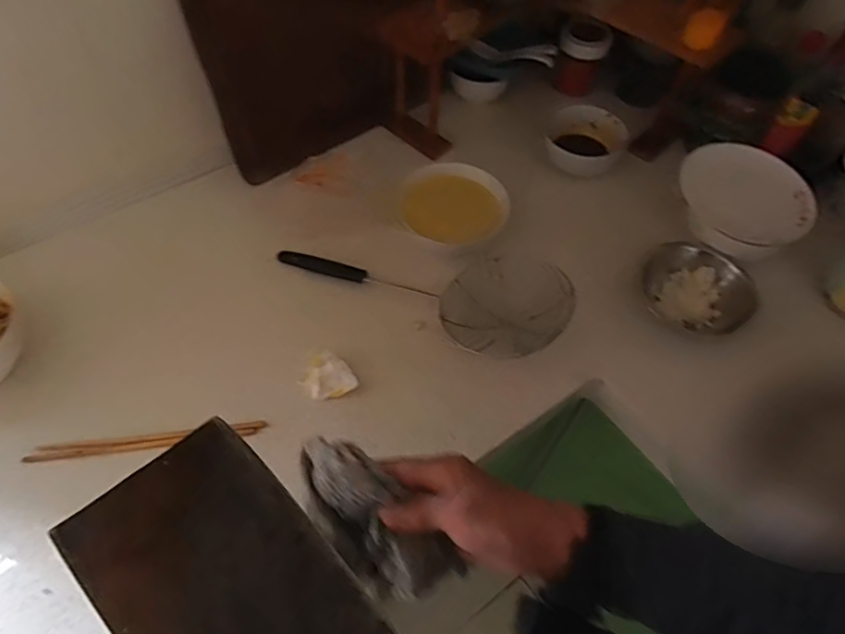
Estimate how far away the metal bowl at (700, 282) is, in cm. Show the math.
Edge pixels: (642, 288), (756, 288)
Actual span ≈ 15.0 cm
Span in pixels = 756 - 642 = 114 px
Focal length ≈ 560 px
Distance = focal length * actual span / span in pixels = 560 * 15.0 / 114 = 73.7 cm
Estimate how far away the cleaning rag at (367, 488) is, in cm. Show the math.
Edge pixels: (310, 438), (428, 592)
Actual span ≈ 14.1 cm
Span in pixels = sqrt((428 - 310)^2 + (592 - 438)^2) = 194 px
Distance = focal length * actual span / span in pixels = 560 * 14.1 / 194 = 40.7 cm
